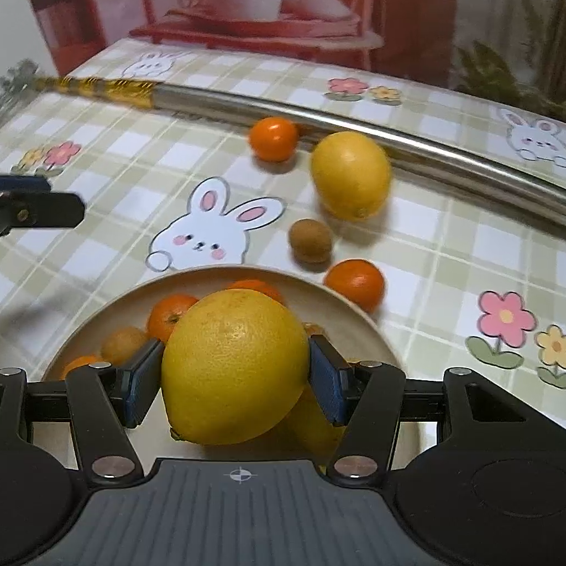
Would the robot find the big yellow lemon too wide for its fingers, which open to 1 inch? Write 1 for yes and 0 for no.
1
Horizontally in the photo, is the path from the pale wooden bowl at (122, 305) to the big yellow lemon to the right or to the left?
right
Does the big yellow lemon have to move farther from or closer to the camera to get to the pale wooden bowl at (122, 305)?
farther
